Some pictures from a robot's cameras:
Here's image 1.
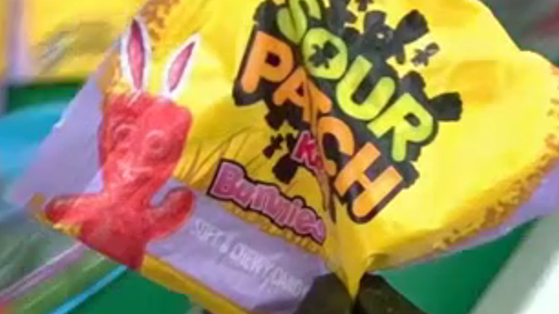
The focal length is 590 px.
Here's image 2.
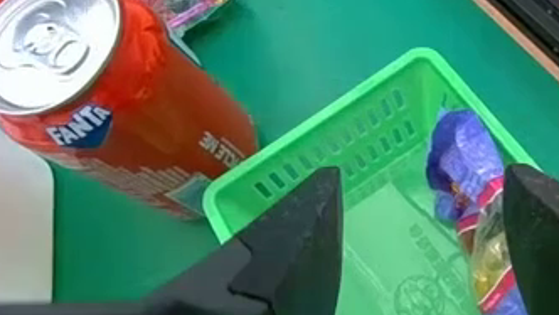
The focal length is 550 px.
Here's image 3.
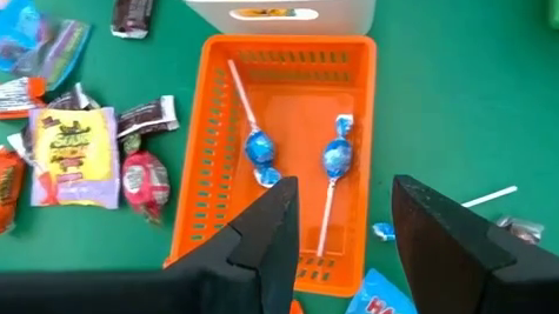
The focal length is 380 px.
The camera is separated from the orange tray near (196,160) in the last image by 0.248 m.
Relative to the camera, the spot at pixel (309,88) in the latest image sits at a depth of 0.288 m.
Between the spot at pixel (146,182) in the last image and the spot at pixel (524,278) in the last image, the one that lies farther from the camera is the spot at pixel (146,182) in the last image.
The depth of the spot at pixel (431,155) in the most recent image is 0.263 m.
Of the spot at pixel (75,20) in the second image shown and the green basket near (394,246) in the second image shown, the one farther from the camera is the green basket near (394,246) in the second image shown.
